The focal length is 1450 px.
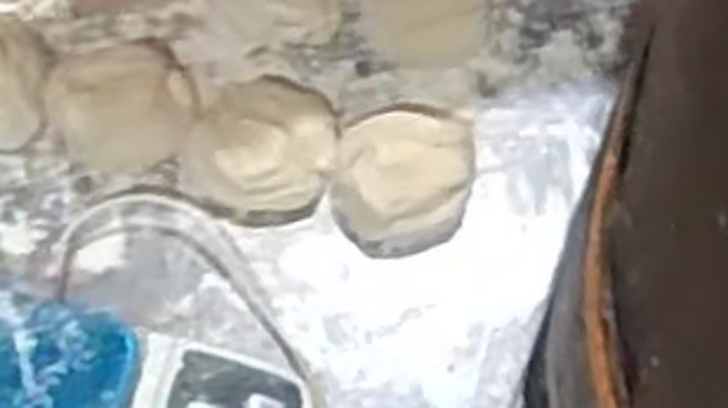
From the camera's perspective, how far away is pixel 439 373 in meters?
0.55

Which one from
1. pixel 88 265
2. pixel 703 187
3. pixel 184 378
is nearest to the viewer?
pixel 703 187

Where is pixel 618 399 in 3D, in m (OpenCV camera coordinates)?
(0.074, 0.057, 0.417)

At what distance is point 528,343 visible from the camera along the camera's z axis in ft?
1.83

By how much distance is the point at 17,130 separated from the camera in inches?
22.98

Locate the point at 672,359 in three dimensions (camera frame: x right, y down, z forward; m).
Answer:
(0.080, 0.041, 0.375)

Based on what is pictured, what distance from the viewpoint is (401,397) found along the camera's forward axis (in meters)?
0.55

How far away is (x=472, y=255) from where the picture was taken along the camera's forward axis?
1.851ft

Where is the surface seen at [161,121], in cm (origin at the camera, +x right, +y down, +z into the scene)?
(-7.9, -3.2, 57.2)

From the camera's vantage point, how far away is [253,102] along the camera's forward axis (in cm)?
55.7

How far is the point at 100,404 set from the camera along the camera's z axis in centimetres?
50.4

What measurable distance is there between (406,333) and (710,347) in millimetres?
216

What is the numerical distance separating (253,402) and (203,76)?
15.0cm

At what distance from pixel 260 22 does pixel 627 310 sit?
0.782 ft

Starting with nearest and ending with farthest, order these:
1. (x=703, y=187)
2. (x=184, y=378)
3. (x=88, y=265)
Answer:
(x=703, y=187) → (x=184, y=378) → (x=88, y=265)

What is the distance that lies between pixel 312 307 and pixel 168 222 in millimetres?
68

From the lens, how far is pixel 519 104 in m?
0.59

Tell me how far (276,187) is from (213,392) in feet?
0.29

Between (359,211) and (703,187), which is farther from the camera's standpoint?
(359,211)

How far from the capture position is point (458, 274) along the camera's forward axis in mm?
562

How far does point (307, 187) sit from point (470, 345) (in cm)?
8.8

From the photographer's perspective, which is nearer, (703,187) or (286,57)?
(703,187)
